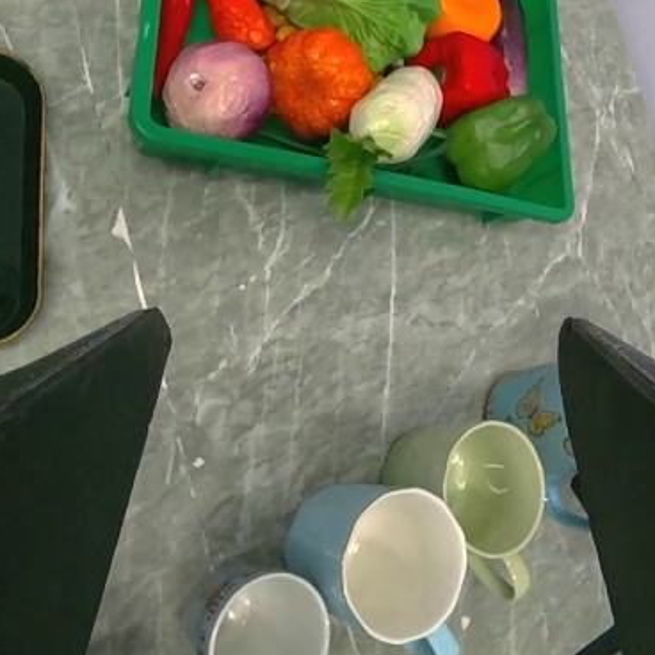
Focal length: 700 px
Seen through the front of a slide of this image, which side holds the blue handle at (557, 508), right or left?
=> Right
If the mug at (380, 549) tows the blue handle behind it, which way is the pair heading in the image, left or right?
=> Left
